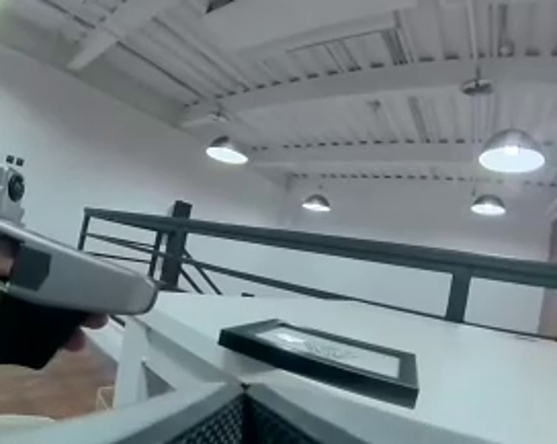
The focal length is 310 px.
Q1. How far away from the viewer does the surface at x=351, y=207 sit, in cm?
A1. 633.8

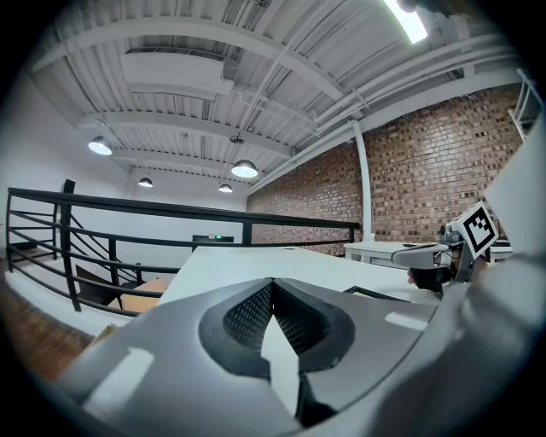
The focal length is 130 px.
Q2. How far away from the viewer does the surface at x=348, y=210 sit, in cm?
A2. 188.8

